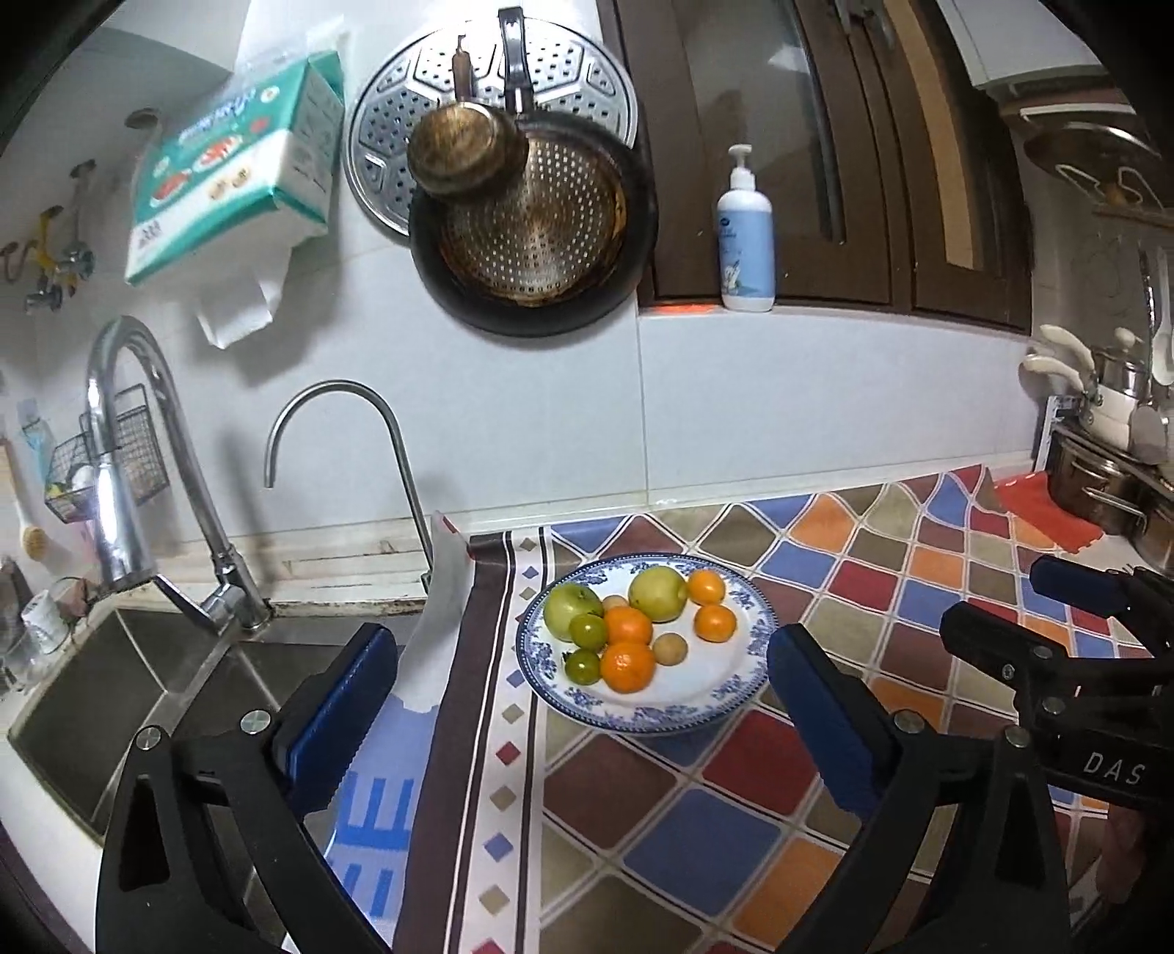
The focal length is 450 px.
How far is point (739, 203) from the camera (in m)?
0.364
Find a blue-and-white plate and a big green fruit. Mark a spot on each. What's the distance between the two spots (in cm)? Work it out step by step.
Blue-and-white plate: pixel (690, 693), depth ≈ 30.0 cm
Big green fruit: pixel (658, 591), depth ≈ 36.1 cm
Gap in the image plane ≈ 6.8 cm
Depth gap = 36.1 - 30.0 = 6.1 cm
Distance = sqrt(gap in the image plane^2 + depth gap^2) = sqrt(6.8^2 + 6.1^2) = 9.1 cm
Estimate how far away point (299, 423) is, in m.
0.434
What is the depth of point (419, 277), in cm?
37.9
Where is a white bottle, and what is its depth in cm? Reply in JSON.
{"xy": [743, 210], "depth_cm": 36.5}
